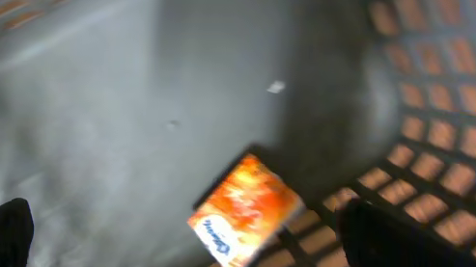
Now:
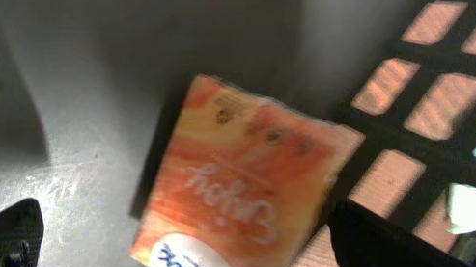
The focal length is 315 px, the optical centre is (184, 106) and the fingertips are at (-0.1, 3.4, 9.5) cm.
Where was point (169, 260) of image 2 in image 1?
[208, 225]
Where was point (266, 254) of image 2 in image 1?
[251, 233]
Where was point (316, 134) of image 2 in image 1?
[289, 193]
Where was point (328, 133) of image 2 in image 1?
[294, 195]
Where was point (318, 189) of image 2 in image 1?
[282, 215]
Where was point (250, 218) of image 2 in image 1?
[250, 216]
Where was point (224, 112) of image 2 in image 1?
[256, 171]
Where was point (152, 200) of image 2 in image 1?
[208, 199]
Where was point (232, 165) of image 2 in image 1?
[250, 193]
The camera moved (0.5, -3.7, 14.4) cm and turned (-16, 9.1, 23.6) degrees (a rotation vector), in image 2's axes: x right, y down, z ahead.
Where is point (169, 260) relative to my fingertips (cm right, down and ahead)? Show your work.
Match in image 1: (208, 225)
Lens distortion: small
Without the rotation = (208, 225) rotated by (16, -9.1, -23.6) degrees = (184, 125)
Parallax in y = 125 - 260 = -135 px
Pixels from centre = 125 - 106 = 19 px
Depth = (focal length × move down - pixels from centre × move ahead) / parallax = (315 × (-3.7) - 19 × 14.4) / (-135) = (-1165.5 - 273.6) / (-135) = -1439.1 / (-135) = 10.7 cm
Right of the camera = (x - centre x) × depth / focal length = (169 - 184) × 10.7 / 315 = -0.5 cm
Down from the camera = (y - centre y) × depth / focal length = (260 - 106) × 10.7 / 315 = 5.2 cm
From the fingertips = (right, down, depth) - fingertips = (-0.5, 5.2, 10.7) - (-0.1, 3.4, 9.5) = (-0.4, 1.8, 1.2) cm
Between the fingers? no
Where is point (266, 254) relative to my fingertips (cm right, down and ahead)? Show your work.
Match in image 1: (251, 233)
Lens distortion: small
Without the rotation = (251, 233) rotated by (16, -9.1, -23.6) degrees = (223, 115)
Parallax in y = 115 - 254 = -139 px
Pixels from centre = 115 - 106 = 9 px
Depth = (focal length × move down - pixels from centre × move ahead) / parallax = (315 × (-3.7) - 9 × 14.4) / (-139) = (-1165.5 - 129.6) / (-139) = -1295.1 / (-139) = 9.3 cm
Right of the camera = (x - centre x) × depth / focal length = (266 - 184) × 9.3 / 315 = 2.4 cm
Down from the camera = (y - centre y) × depth / focal length = (254 - 106) × 9.3 / 315 = 4.4 cm
From the fingertips = (right, down, depth) - fingertips = (2.4, 4.4, 9.3) - (-0.1, 3.4, 9.5) = (2.5, 1.0, -0.2) cm
Between the fingers? maybe
